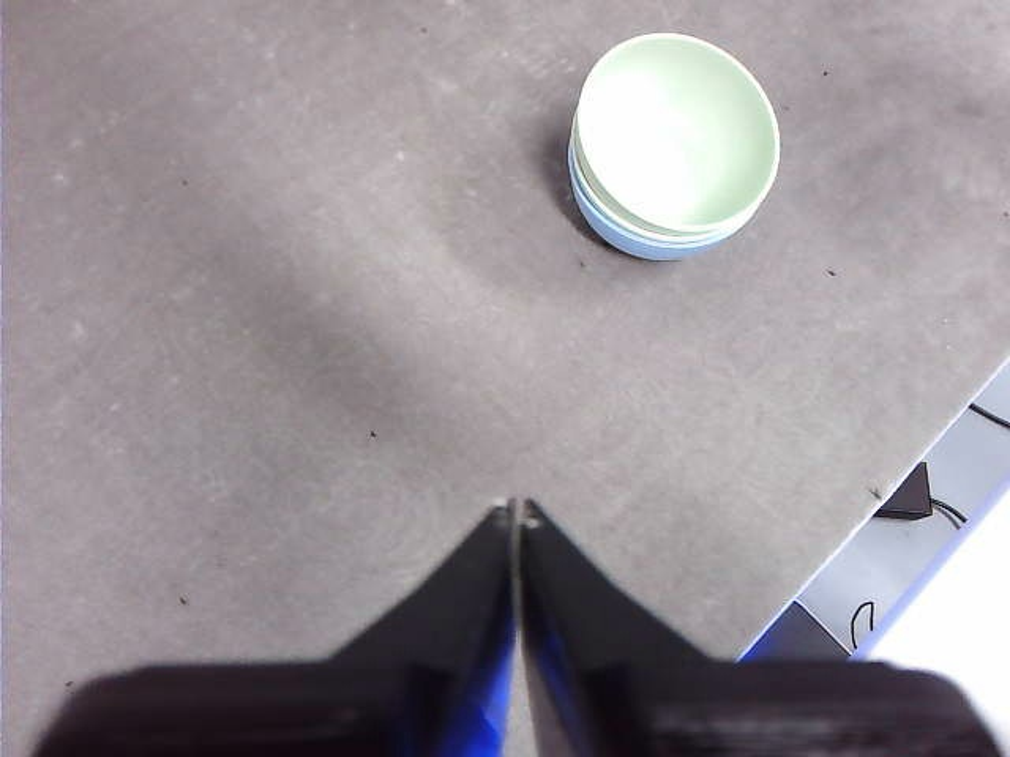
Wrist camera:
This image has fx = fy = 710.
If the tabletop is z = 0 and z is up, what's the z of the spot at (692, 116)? Around 3.8 cm
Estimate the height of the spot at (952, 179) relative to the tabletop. Around 0.0 cm
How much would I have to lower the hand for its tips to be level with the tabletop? Around 32.4 cm
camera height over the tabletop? Around 45.7 cm
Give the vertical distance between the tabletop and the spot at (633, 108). Around 2.6 cm
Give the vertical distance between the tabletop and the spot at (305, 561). Around 0.0 cm
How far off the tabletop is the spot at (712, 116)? Around 4.7 cm
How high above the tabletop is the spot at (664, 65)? Around 5.3 cm
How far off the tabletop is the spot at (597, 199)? Around 5.0 cm
